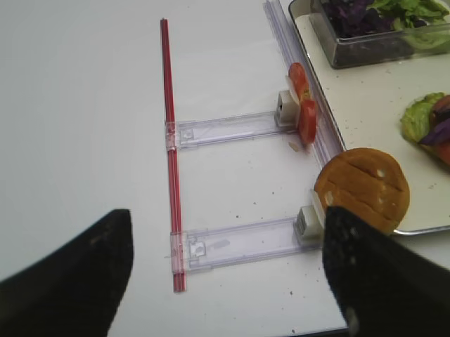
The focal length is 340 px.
**Question:** how far forward along the gripper's pointing direction is the red strip at (172, 158) relative to the finger tips
(in cm)
**Answer:** 26.0 cm

**Question:** The tomato slice at (308, 114) — depth (cm)?
**Answer:** 34.7 cm

**Question:** Operator check: the tomato slice at (308, 114) left or right of TCP?
**Answer:** right

**Question:** lateral offset of the red strip at (172, 158) from the end effector's fingertips. (in cm)
**Answer:** left 5.9 cm

